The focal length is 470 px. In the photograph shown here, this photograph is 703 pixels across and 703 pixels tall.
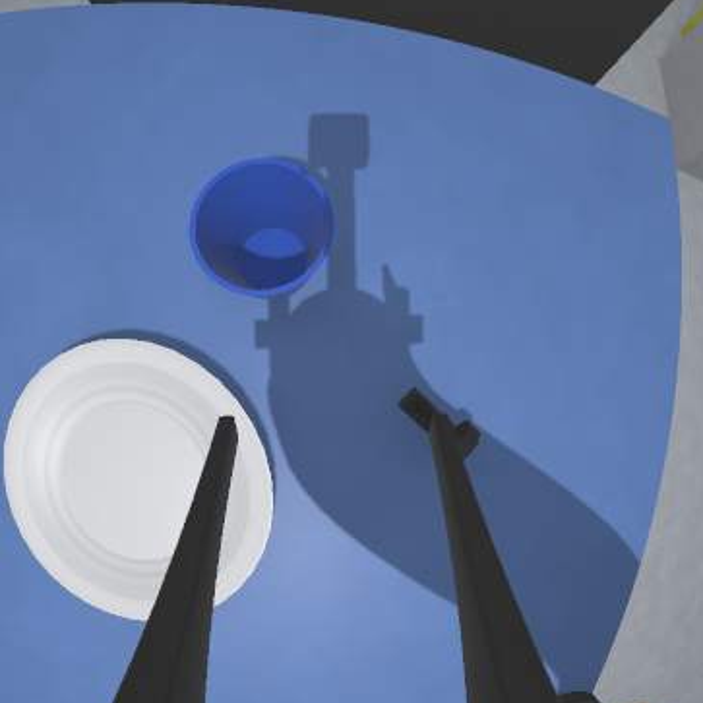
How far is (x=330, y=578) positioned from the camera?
11.13 inches

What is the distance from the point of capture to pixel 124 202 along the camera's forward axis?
281 mm

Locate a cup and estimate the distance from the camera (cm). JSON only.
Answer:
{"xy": [262, 227], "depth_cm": 28.2}

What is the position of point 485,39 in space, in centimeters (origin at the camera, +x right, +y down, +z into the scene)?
(16.6, -36.5, 45.4)

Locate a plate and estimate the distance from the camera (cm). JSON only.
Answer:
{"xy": [128, 471], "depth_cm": 27.0}

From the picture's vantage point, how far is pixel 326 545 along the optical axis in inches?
11.16

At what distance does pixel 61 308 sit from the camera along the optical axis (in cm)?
27.4

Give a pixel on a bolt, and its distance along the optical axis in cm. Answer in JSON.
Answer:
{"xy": [423, 417], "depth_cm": 27.1}

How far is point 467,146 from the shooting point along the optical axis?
0.304 metres

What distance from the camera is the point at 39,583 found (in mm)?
263

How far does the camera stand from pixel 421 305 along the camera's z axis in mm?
296

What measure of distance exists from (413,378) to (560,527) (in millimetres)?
157

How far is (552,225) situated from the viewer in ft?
1.008

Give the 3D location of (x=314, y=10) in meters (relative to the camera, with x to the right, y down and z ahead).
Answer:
(-0.039, -0.402, 0.449)

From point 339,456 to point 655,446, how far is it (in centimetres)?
24.4

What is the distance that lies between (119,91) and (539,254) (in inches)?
13.14
